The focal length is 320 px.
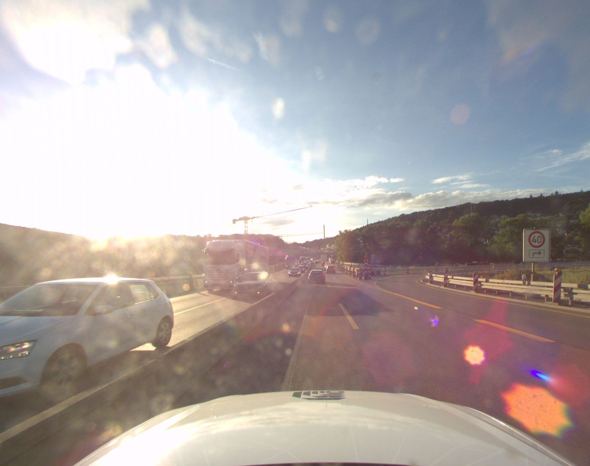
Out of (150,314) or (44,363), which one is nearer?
(44,363)

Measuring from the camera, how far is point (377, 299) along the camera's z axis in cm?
1581

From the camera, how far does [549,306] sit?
11.8 meters

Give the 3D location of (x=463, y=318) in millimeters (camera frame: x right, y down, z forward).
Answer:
(5199, 2586, 9233)

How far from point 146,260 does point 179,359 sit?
36308mm

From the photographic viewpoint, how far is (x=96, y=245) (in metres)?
32.0

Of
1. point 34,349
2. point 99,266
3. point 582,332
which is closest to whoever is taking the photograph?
point 34,349

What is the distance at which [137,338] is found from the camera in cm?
570

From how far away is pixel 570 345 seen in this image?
18.5ft

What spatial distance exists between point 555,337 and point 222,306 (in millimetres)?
11561

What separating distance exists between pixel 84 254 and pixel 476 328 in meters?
29.9

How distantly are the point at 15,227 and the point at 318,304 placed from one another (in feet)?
79.2

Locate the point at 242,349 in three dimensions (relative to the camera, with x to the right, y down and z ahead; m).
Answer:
(-1.02, 2.26, 6.09)

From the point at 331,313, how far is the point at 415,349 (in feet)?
17.9

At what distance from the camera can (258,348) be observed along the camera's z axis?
20.4 ft

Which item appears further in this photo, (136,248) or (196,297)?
(136,248)

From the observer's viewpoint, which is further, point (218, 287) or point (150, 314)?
point (218, 287)

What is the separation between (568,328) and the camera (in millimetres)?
7397

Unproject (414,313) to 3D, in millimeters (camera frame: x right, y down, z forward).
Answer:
(4145, 2750, 10534)

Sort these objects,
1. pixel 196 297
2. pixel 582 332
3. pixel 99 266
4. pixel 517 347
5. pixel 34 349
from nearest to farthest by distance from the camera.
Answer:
pixel 34 349
pixel 517 347
pixel 582 332
pixel 196 297
pixel 99 266

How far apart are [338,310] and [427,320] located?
3552 millimetres

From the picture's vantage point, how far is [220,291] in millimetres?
24670

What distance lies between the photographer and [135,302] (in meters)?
5.61
